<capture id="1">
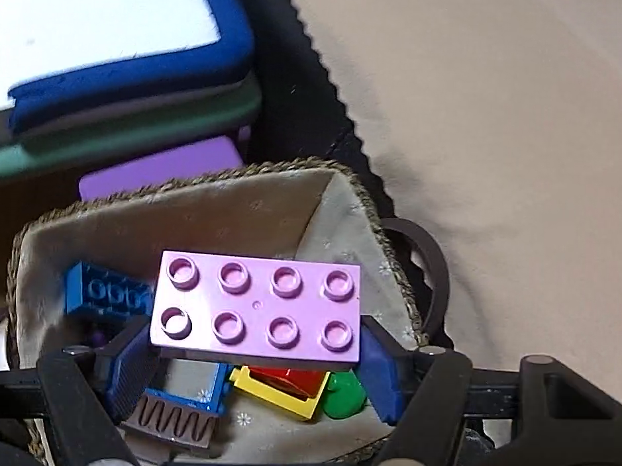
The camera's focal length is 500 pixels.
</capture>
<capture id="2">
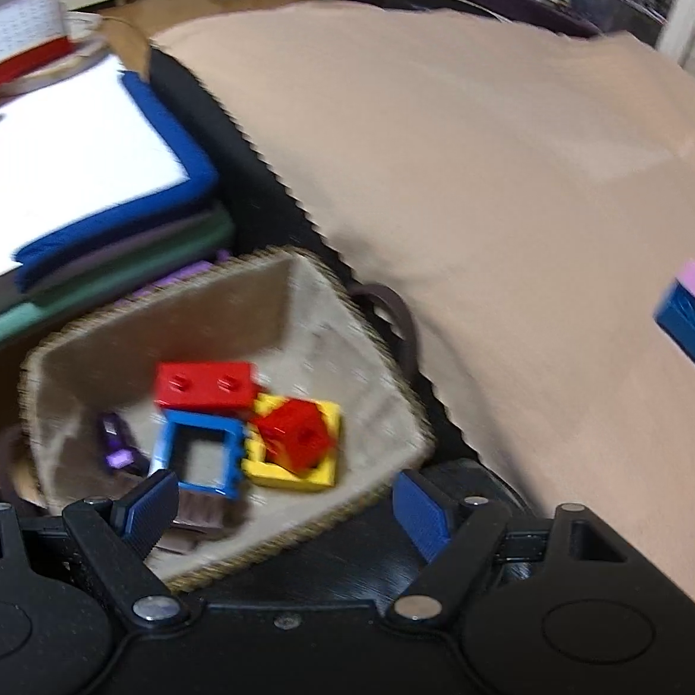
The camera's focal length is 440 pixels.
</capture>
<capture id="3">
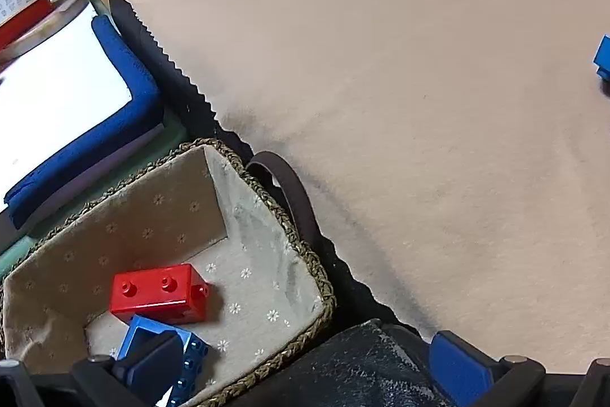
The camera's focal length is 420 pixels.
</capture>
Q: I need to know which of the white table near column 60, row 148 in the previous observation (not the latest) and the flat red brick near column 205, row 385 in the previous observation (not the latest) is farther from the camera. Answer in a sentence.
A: The white table, it's more distant.
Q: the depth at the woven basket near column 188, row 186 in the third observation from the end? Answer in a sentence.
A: That's 30.1 centimetres.
